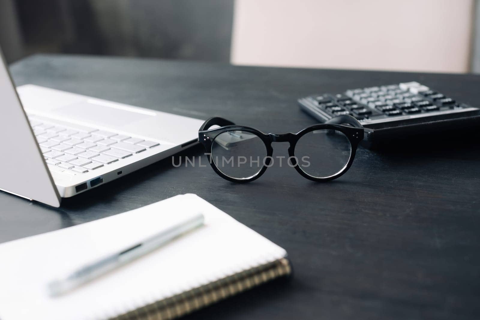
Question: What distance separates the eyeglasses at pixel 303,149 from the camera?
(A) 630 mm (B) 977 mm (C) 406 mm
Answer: A

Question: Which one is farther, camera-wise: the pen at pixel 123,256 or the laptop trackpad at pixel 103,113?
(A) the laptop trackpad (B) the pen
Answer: A

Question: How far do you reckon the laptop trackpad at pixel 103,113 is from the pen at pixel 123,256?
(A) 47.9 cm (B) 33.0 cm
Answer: B

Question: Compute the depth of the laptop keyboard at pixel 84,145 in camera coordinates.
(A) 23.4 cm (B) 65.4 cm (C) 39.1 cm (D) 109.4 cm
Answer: B

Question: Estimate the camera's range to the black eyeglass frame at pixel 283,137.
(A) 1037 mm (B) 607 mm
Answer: B

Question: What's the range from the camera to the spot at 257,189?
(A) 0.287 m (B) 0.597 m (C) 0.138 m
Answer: B

